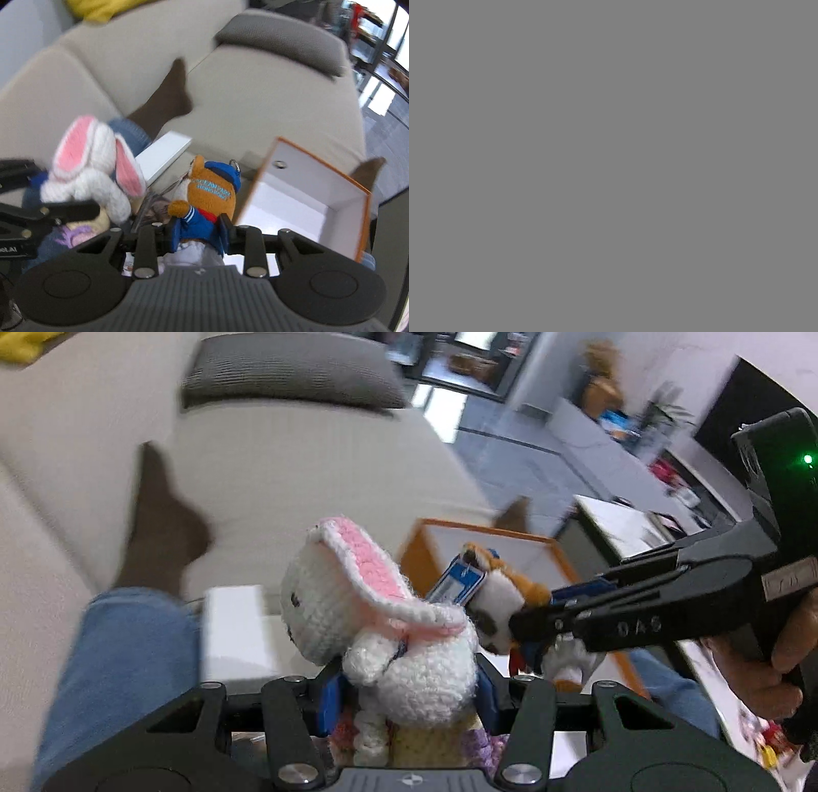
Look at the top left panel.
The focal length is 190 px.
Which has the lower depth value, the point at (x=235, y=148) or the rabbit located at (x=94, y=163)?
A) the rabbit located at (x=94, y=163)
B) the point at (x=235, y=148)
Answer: A
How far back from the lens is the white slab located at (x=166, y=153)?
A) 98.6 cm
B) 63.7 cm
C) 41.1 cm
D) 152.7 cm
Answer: C
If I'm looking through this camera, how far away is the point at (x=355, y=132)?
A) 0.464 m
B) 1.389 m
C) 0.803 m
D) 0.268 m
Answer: A
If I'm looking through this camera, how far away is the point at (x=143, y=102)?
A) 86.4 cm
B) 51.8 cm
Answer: B
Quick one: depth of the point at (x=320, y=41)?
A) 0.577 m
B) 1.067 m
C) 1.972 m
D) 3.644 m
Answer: A
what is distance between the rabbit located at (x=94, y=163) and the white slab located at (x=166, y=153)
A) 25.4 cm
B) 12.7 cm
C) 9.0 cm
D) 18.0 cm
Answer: A
